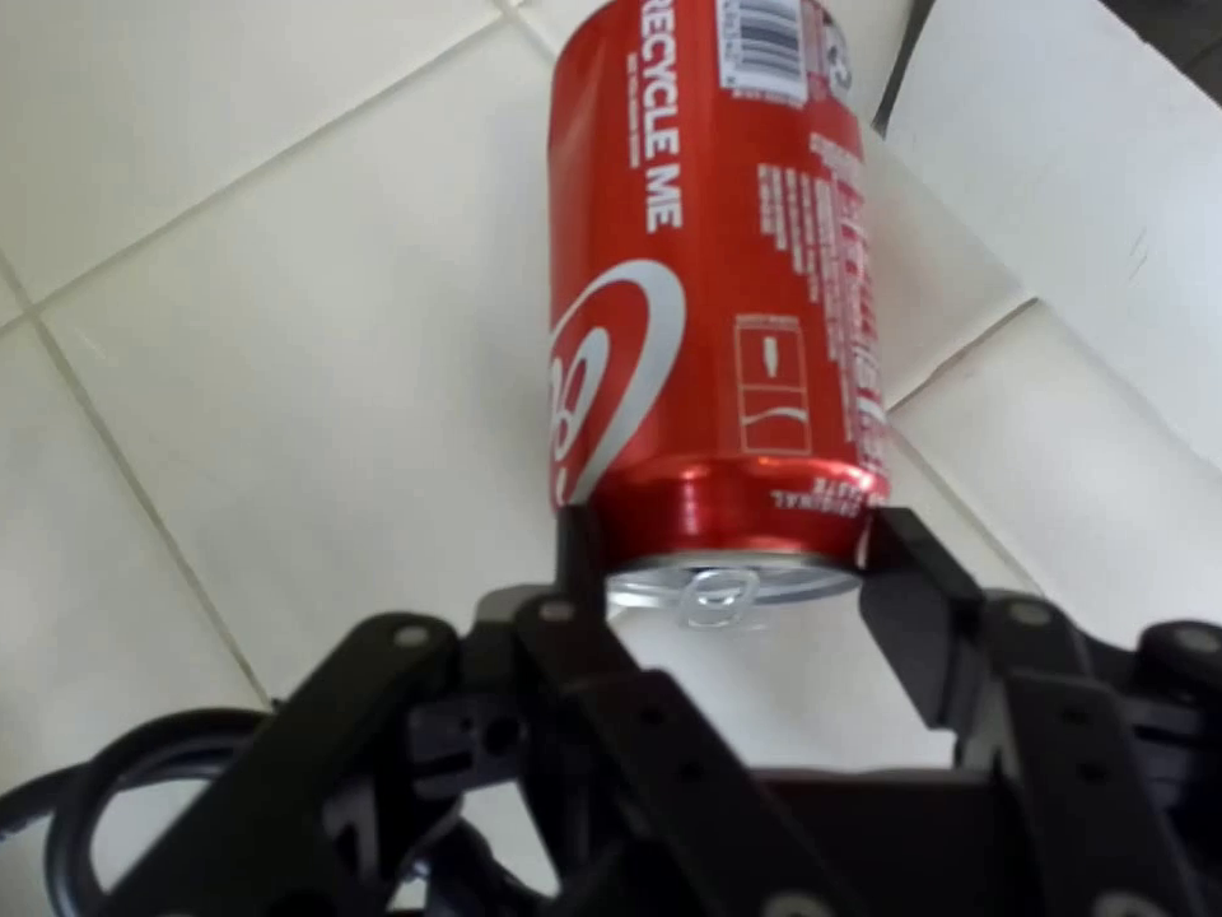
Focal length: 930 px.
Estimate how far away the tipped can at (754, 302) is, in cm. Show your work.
Real span ≈ 6.0 cm
Opposite edges: (551, 303), (870, 302)
Apparent span = √((870 - 551)² + (303 - 302)²) = 319 px
Distance = focal length · real span / apparent span = 930 · 6.0 / 319 = 17.5 cm
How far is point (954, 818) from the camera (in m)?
0.090
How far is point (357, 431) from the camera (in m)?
0.234
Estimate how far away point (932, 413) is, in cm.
22.3
